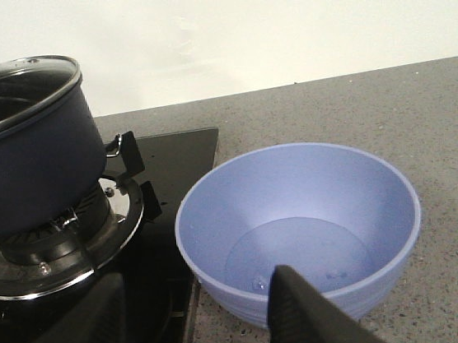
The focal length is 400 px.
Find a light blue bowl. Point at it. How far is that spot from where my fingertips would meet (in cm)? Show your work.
Where the fingertips would meet: pixel (199, 298), depth ~ 11.7 cm
Light blue bowl: pixel (327, 210), depth ~ 32.1 cm
Forward = object depth - fingertip depth = 32.1 - 11.7 = 20.4 cm
Right of the fingertips ~ 10.2 cm
Down from the fingertips ~ -1.5 cm
Distance = sqrt(forward**2 + right**2 + down**2) = sqrt(20.4**2 + 10.2**2 + (-1.5)**2) = 22.9 cm
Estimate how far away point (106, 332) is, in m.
0.094
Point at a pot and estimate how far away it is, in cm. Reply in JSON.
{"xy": [17, 150], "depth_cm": 27.1}
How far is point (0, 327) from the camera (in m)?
0.324
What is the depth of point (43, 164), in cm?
28.5
